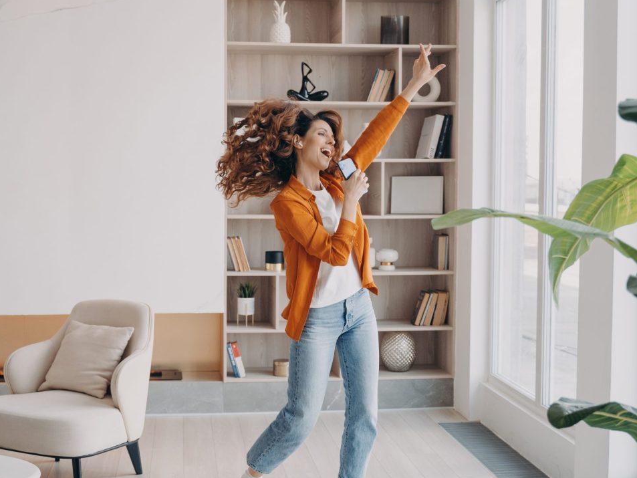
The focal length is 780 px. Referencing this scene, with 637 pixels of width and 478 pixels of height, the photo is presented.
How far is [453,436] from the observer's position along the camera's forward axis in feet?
13.6

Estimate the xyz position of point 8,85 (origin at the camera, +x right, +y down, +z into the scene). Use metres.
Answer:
(-1.70, -0.84, 4.17)

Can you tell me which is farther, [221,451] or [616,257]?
[221,451]

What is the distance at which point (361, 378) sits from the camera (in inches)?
112

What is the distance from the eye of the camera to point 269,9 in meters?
4.75

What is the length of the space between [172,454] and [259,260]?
4.82ft

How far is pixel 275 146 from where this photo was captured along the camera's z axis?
2823mm

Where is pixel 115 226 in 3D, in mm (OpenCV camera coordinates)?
(-1139, -68, 4296)

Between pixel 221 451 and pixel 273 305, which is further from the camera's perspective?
pixel 273 305

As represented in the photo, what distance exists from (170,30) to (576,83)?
2156 millimetres

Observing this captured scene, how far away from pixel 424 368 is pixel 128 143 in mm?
2278

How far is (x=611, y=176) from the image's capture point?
140cm

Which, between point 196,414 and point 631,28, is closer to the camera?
point 631,28

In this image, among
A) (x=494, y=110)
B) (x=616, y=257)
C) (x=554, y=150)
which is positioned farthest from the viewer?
(x=494, y=110)

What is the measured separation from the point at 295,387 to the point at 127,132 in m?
2.11

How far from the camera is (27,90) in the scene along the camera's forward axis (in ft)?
13.7

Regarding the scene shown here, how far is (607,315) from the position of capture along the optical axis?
2.92 m

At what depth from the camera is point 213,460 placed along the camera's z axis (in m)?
3.69

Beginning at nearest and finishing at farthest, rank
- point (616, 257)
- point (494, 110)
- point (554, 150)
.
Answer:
point (616, 257) < point (554, 150) < point (494, 110)

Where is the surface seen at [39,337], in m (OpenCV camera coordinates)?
(-1.73, 0.61, 4.71)

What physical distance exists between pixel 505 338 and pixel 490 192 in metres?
0.81

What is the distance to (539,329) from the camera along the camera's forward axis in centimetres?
377

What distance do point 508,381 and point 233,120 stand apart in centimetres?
218
